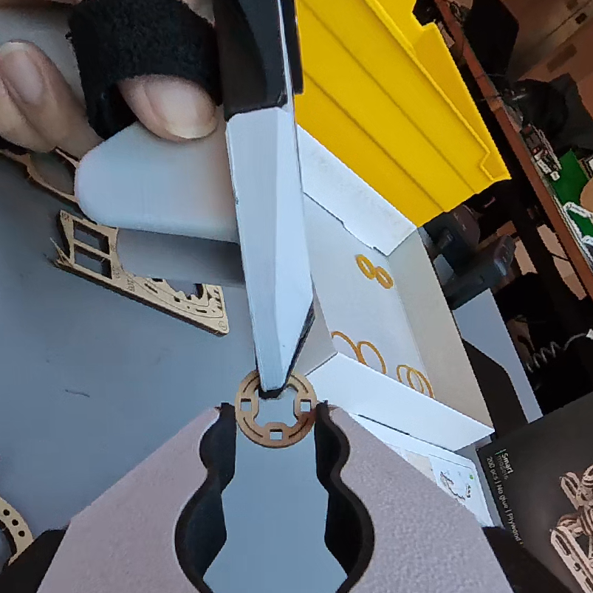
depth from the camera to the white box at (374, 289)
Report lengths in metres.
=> 0.455 m
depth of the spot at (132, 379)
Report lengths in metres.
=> 0.219 m
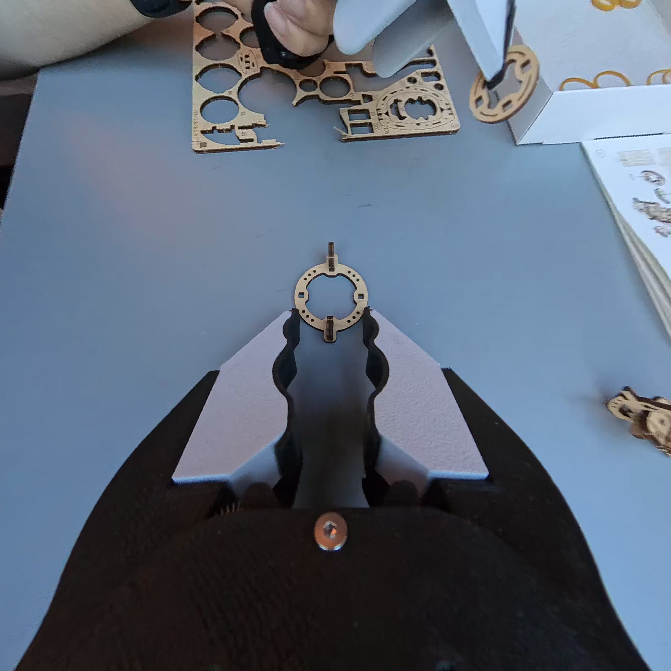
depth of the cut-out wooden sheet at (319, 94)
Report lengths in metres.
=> 0.198 m
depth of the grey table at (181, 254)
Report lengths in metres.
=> 0.164 m
